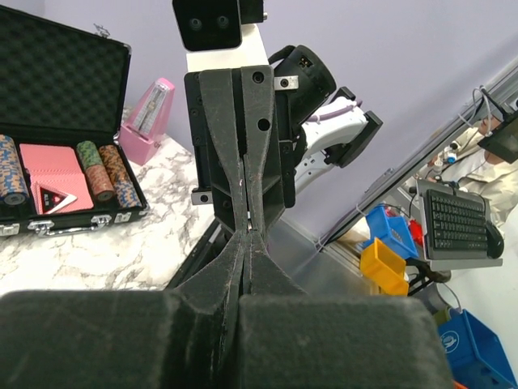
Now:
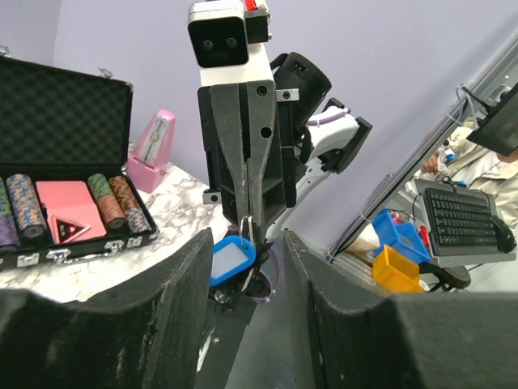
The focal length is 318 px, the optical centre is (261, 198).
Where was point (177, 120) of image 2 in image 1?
[176, 91]
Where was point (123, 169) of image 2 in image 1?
[115, 138]
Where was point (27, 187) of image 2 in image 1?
[10, 150]
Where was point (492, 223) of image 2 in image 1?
[485, 228]
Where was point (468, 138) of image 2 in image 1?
[478, 144]
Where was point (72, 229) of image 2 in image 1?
[57, 199]
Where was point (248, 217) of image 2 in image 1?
moved
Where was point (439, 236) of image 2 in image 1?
[434, 239]
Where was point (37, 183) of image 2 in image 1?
[21, 146]
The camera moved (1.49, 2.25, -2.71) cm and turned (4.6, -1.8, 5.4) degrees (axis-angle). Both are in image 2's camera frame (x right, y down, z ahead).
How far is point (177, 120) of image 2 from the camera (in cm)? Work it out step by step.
In image 1: (176, 91)
Lens distortion: small
Corrected for the turn = (176, 91) rotated by (-4.6, 1.8, -5.4) degrees = (180, 127)
Shift in y = 127 - 120 = 7 px, too small to triangulate
Depth by eye: about 94.5 cm
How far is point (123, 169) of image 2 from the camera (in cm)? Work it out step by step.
In image 1: (115, 138)
Lens distortion: small
Corrected for the turn = (115, 138) rotated by (-4.6, 1.8, -5.4) degrees = (125, 178)
Shift in y = 178 - 169 = 9 px, too small to triangulate
Depth by eye: about 78.2 cm
